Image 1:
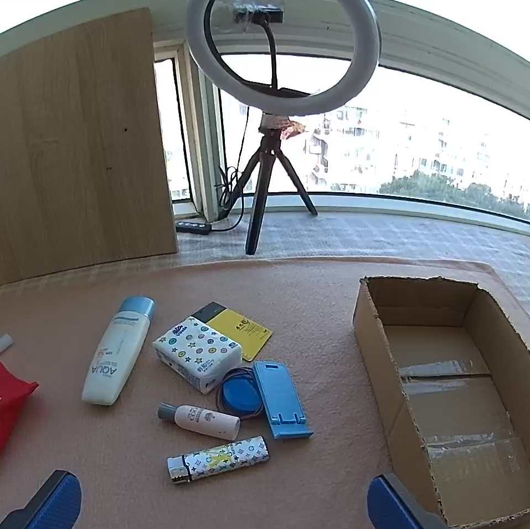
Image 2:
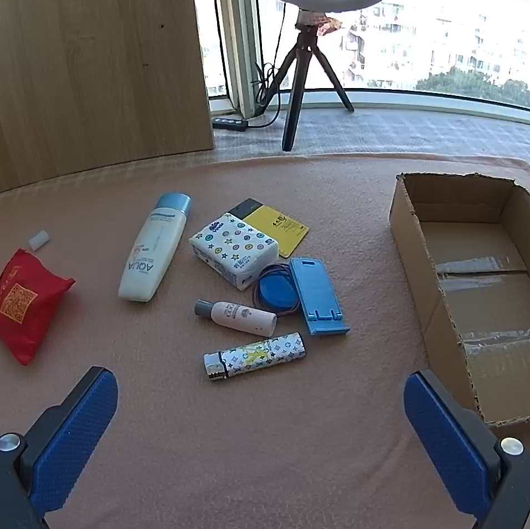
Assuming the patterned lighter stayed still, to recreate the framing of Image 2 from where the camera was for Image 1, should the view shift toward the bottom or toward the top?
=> toward the bottom
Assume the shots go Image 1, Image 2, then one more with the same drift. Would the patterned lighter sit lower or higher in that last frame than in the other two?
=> higher
